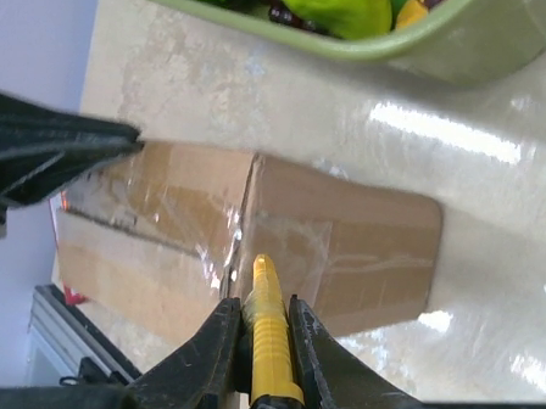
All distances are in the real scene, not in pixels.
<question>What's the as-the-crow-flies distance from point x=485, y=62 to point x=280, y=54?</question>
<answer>23.6cm.</answer>
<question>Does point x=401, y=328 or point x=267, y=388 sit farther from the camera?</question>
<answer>Point x=401, y=328.</answer>
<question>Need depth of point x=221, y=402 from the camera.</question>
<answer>7.1cm.</answer>
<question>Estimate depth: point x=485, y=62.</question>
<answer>29.5cm.</answer>
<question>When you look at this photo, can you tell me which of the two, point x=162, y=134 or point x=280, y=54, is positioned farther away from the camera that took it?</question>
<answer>Point x=162, y=134.</answer>
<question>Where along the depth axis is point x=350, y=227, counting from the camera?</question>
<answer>26.9cm.</answer>
